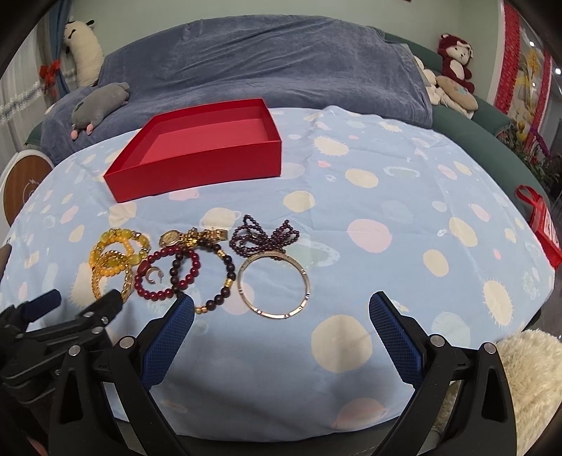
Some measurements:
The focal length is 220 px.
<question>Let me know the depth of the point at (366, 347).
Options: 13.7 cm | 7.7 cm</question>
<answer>13.7 cm</answer>
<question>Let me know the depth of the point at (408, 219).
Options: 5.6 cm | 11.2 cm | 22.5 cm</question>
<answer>22.5 cm</answer>
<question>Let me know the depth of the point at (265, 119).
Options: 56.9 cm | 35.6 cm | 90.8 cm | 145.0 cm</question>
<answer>35.6 cm</answer>
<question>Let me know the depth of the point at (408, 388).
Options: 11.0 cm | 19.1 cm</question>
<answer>11.0 cm</answer>
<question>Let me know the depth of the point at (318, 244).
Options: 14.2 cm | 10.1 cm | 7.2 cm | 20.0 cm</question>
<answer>20.0 cm</answer>
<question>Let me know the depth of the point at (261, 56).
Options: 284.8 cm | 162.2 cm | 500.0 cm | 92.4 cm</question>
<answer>92.4 cm</answer>
